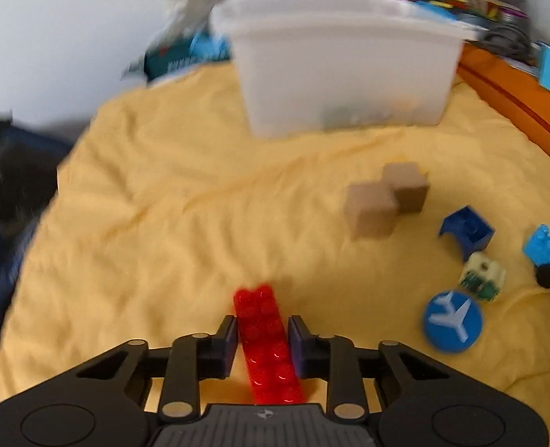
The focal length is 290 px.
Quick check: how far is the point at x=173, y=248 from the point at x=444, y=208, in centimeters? 21.4
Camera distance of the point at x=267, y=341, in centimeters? 13.3
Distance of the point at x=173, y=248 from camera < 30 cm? Yes.
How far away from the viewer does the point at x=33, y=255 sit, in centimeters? 21.5
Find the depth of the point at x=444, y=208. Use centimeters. 20.9
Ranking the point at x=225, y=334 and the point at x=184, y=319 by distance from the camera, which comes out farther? point at x=184, y=319
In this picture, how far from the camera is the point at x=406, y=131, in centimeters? 28.3
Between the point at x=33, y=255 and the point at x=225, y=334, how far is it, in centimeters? 24.6
